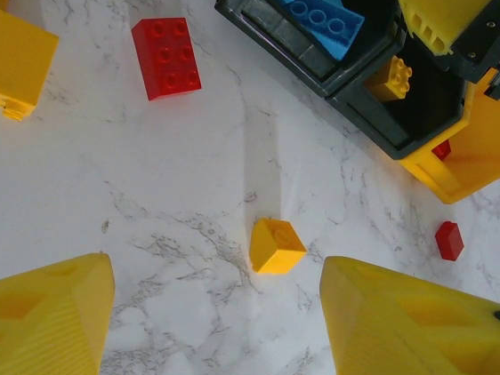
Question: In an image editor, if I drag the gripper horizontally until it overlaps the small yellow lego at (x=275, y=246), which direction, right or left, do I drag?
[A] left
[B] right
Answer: B

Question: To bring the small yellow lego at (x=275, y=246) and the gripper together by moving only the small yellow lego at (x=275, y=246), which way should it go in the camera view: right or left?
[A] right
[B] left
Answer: B

